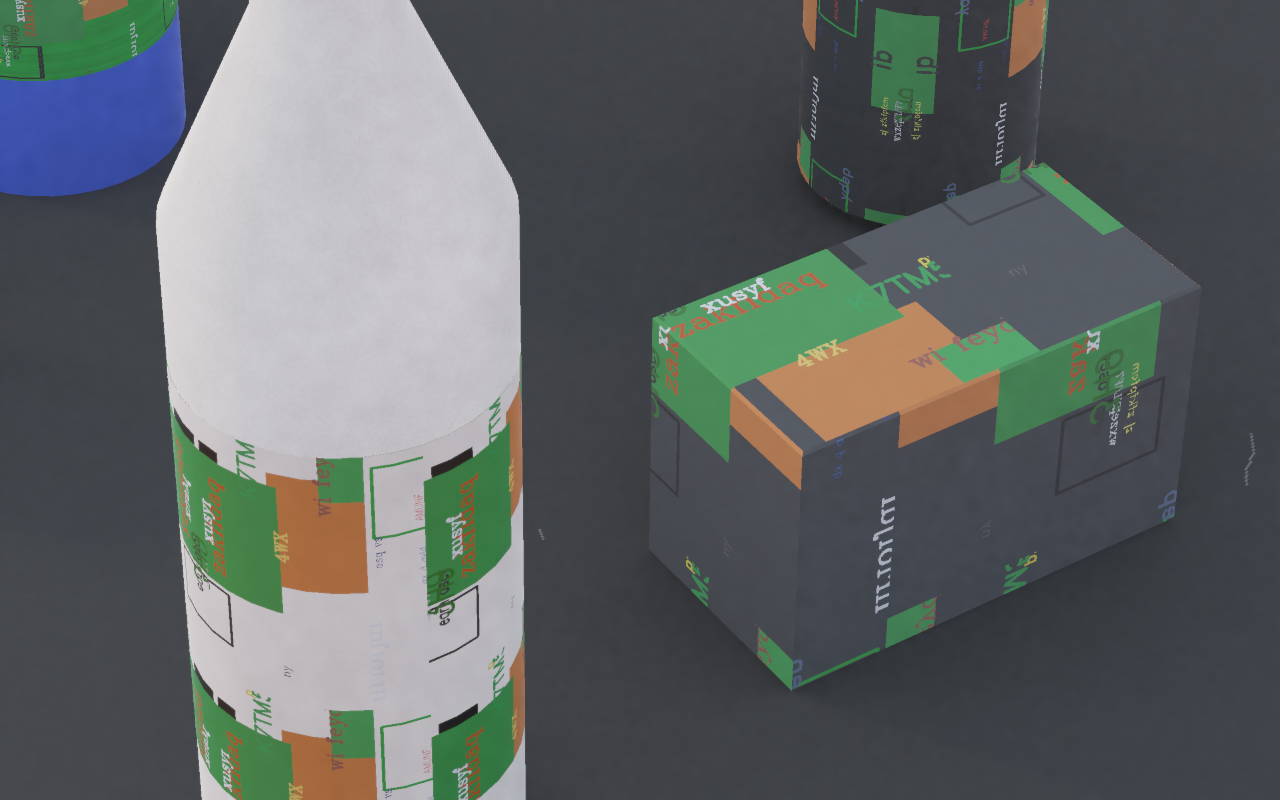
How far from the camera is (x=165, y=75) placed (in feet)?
3.861

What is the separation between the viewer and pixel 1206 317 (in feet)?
3.726

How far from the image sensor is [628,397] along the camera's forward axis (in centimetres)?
110.6

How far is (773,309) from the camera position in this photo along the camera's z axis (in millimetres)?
1010

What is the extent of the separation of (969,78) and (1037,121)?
0.046 metres

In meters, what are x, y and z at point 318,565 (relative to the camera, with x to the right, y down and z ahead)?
(-0.068, 0.035, 0.868)

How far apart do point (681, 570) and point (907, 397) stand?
0.301 feet

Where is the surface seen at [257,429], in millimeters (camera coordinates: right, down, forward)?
(-79, 6, 849)

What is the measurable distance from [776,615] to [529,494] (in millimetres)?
96

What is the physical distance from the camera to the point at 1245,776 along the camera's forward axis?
3.258 feet

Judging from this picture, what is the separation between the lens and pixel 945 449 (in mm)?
997

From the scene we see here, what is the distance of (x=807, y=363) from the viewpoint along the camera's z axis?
99.4 centimetres

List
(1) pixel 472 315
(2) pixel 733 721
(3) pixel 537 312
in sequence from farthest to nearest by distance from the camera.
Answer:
(3) pixel 537 312 > (2) pixel 733 721 > (1) pixel 472 315

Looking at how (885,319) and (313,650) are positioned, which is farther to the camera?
(885,319)

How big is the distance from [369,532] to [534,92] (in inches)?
14.81

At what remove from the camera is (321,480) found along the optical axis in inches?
33.58

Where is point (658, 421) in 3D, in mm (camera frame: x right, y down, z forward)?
(5, 5, 1025)

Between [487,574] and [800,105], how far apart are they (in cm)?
31.4

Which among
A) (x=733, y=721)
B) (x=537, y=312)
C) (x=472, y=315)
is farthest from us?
(x=537, y=312)

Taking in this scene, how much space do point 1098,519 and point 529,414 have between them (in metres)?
0.158

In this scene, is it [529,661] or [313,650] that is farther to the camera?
[529,661]

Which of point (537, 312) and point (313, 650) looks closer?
point (313, 650)

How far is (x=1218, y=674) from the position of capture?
3.352ft
